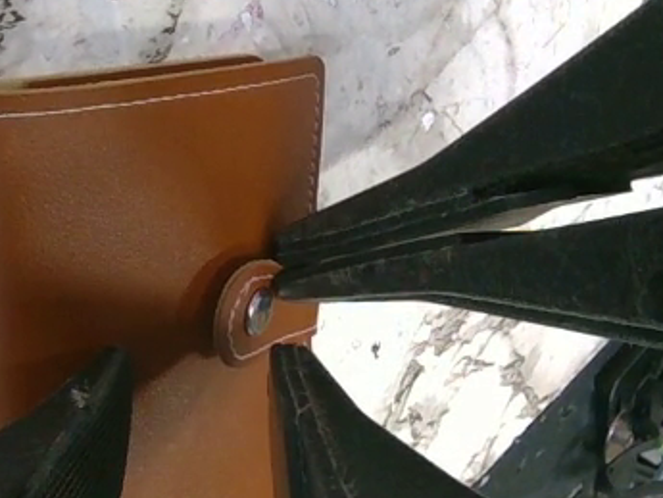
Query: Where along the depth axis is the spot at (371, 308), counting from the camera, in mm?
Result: It's 236 mm away.
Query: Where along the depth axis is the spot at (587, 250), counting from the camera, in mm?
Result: It's 118 mm away.
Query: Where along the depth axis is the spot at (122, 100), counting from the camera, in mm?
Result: It's 131 mm away.
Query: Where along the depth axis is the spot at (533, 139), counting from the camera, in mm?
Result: It's 122 mm away.
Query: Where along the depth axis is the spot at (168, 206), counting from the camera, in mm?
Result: It's 143 mm away.
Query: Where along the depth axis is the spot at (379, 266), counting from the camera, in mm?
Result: It's 144 mm away.
